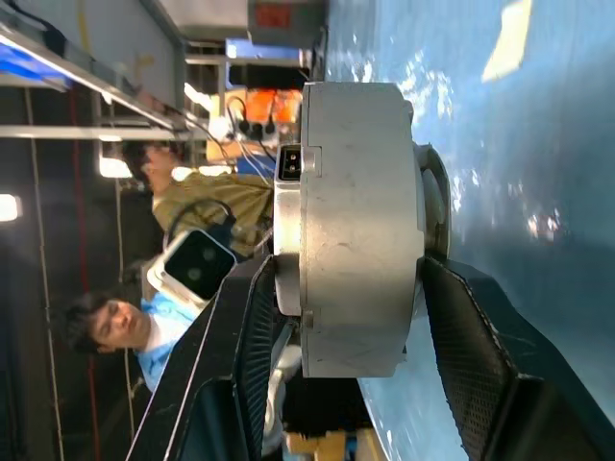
The actual distance between the surface at (311,319) and the surface at (548,136) is close to 10.0 centimeters.
From the look of it, the surface at (495,156) is 15.3 centimeters from the camera.
The distance from the camera to the surface at (605,154) is 10.1 centimeters.
The surface at (339,213) sits 8.8 centimeters from the camera.
From the camera's viewpoint, the farther of the surface at (311,319) and the surface at (110,311) is the surface at (110,311).
